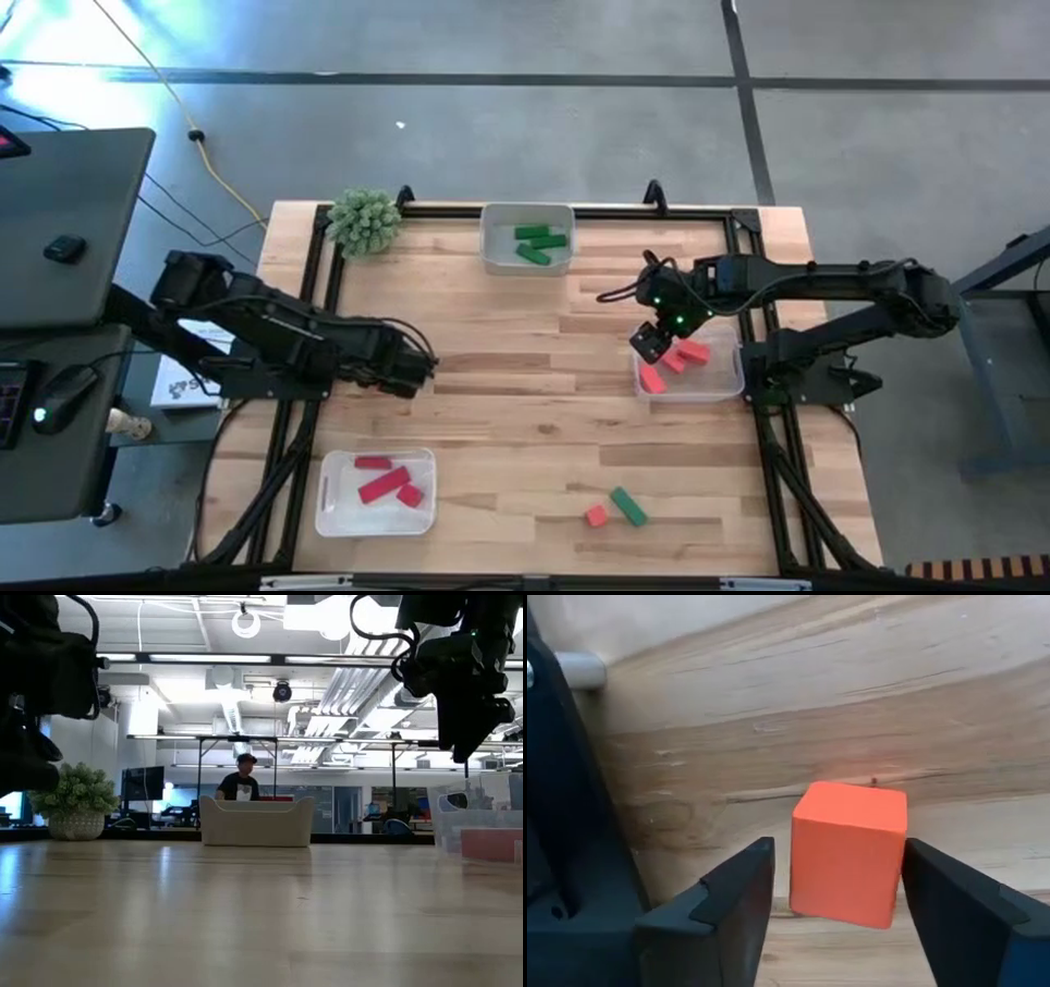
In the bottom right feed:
In 3D, how far are the fingertips from the orange-coral cube seen at (849, 851) in centimeters?
1.5 centimetres
